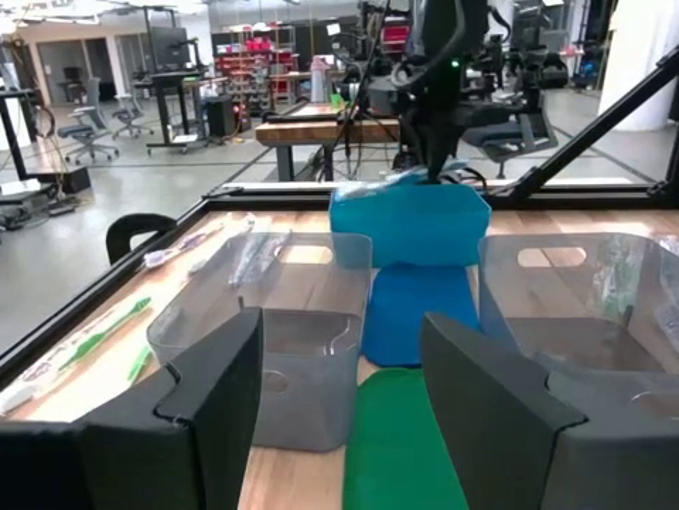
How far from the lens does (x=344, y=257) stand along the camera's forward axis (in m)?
0.452

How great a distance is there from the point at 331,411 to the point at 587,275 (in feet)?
0.941

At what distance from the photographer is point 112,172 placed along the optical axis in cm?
481.5

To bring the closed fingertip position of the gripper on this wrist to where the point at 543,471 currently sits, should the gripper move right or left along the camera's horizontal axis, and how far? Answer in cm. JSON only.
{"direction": "right", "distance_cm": 2.6}

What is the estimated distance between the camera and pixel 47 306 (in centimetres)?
224.5

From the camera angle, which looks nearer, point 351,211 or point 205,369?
point 205,369

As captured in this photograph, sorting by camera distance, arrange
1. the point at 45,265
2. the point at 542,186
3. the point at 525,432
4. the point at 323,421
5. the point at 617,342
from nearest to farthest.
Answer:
the point at 525,432
the point at 323,421
the point at 617,342
the point at 542,186
the point at 45,265

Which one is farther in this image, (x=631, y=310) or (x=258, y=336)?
(x=631, y=310)

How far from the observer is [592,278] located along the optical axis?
0.437 m

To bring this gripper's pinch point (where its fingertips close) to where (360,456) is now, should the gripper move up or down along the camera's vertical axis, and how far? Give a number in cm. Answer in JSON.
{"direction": "down", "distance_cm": 11.0}

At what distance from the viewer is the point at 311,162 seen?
188.2 cm

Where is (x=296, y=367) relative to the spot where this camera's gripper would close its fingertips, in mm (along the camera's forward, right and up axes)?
(159, -27, -46)

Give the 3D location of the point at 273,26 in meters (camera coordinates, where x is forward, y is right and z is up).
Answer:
(4.404, -0.642, 2.209)

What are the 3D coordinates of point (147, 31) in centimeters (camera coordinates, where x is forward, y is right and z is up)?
(425.7, -183.8, 213.6)

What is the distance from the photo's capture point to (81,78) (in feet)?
14.791

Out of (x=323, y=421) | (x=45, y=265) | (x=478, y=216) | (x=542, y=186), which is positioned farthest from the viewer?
(x=45, y=265)

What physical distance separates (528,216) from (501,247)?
0.317 m

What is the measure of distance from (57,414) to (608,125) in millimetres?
762

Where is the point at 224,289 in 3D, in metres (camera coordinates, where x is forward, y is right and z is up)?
(0.419, -0.108, -0.032)

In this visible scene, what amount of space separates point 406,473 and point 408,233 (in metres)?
0.306

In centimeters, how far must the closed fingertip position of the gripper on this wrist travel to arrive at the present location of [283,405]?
19.2

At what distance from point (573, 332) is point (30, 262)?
3225mm

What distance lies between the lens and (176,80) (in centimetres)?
448.3

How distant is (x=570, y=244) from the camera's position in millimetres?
423

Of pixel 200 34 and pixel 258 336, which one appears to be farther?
pixel 200 34

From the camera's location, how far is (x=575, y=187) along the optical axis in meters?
0.774

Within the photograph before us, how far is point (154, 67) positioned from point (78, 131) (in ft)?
3.396
